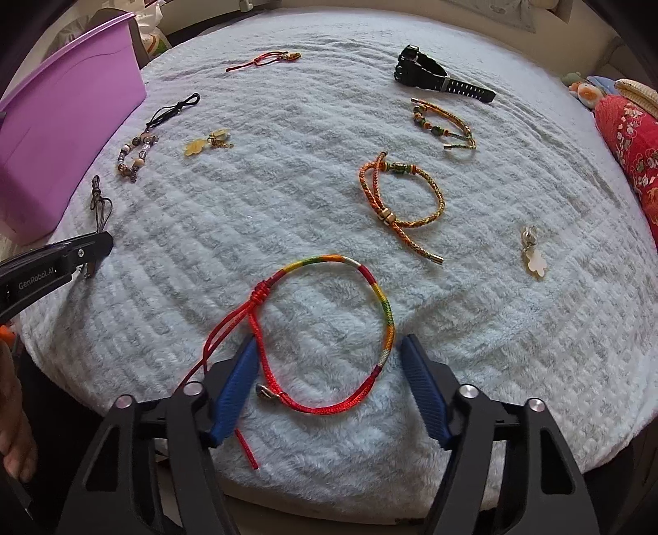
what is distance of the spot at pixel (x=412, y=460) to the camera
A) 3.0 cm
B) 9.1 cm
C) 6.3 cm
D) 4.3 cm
B) 9.1 cm

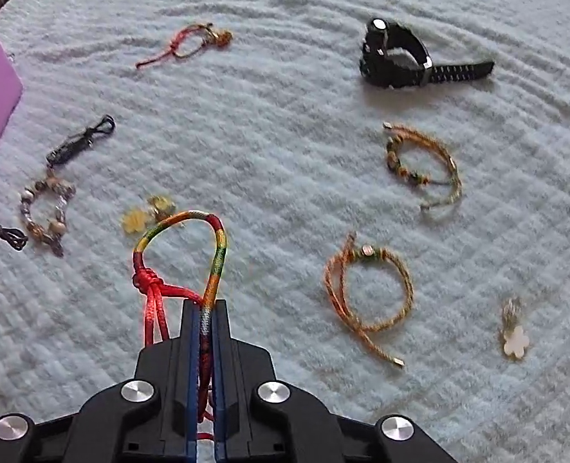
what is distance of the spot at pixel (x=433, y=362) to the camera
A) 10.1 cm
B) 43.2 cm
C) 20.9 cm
C) 20.9 cm

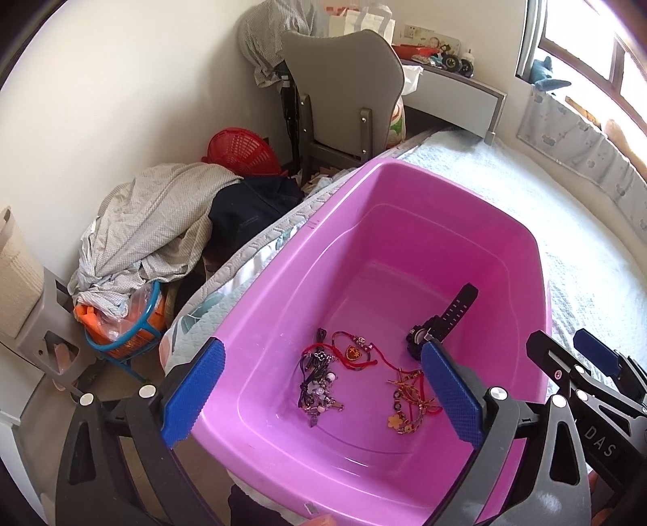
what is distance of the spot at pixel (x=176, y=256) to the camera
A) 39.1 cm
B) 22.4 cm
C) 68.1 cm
C) 68.1 cm

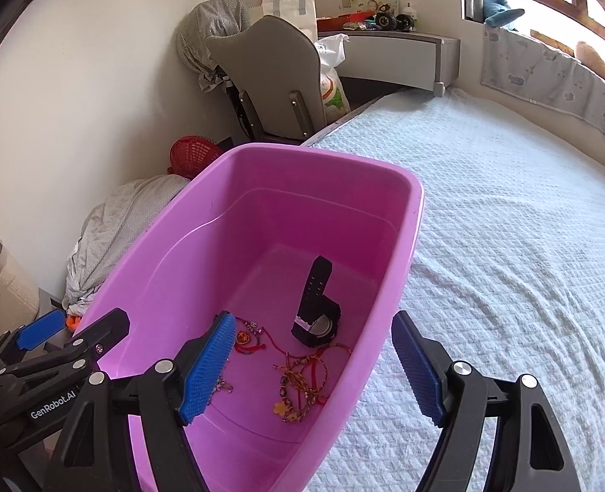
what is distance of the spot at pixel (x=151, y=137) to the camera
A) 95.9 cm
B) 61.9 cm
A) 95.9 cm

